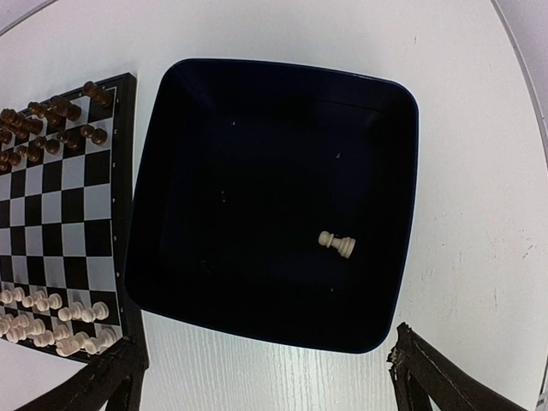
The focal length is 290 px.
Camera distance of the point at (187,221)? Report lengths in meters. Answer in a sentence. Answer: I'd estimate 0.239 m.
What's the distance to the point at (80,236) from the camera position? Report lengths in meters. Tell me briefly. Answer: Depth: 0.235 m.
How far apart, point to point, are the point at (355,225) and the point at (383,120)? Report lengths in meters. Answer in a sentence. Answer: I'd say 0.089 m.
